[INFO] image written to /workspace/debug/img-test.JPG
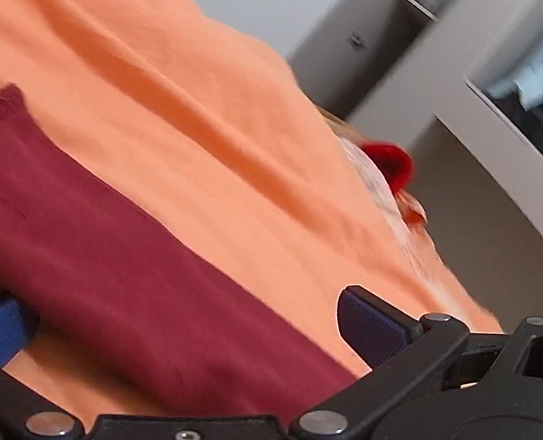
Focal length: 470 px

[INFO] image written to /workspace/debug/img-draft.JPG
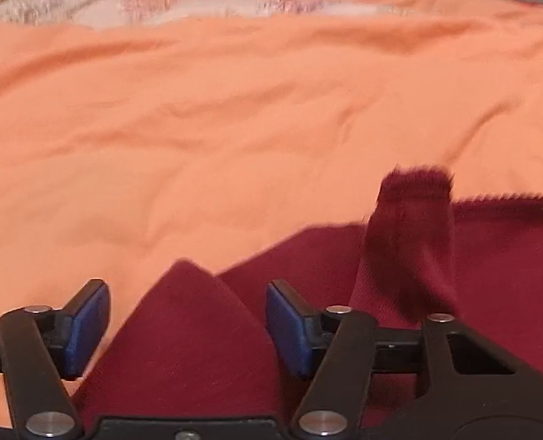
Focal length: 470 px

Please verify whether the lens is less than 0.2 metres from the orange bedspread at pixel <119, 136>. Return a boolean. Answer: false
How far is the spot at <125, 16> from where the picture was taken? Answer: ~0.69 metres
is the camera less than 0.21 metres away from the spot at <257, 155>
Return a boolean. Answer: false
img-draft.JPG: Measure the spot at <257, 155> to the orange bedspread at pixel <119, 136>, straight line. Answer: ~0.10 metres
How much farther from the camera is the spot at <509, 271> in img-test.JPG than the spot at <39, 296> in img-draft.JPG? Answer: 1.84 metres
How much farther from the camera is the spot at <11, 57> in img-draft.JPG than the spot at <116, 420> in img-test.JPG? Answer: 0.33 metres
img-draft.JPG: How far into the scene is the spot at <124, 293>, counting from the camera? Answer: ~0.20 metres
